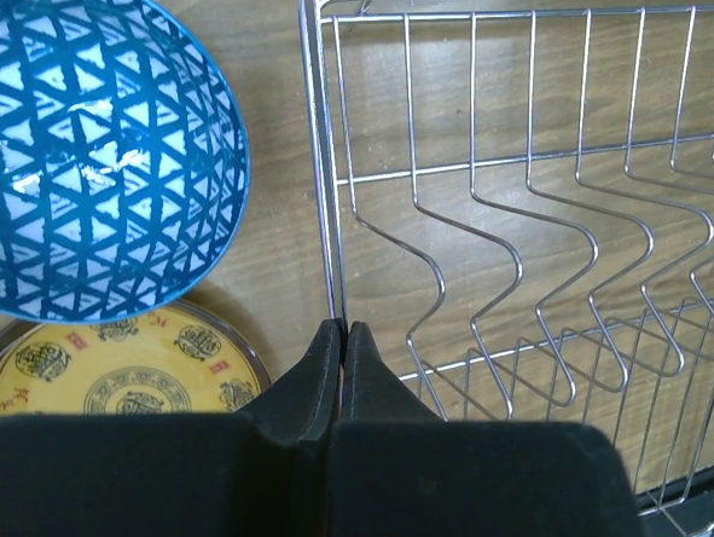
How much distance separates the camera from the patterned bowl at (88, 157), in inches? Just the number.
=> 7.9
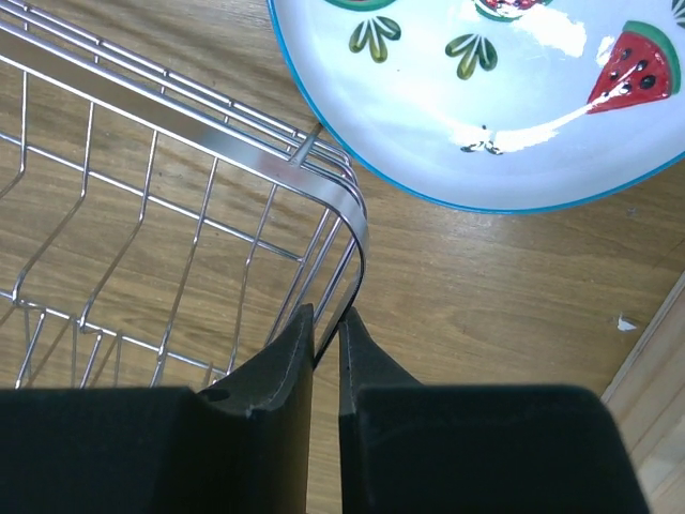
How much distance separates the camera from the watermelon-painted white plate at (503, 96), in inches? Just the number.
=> 7.3
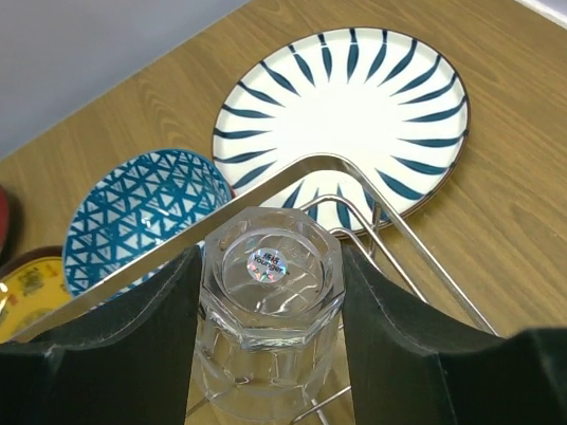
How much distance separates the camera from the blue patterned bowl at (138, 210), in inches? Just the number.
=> 12.2
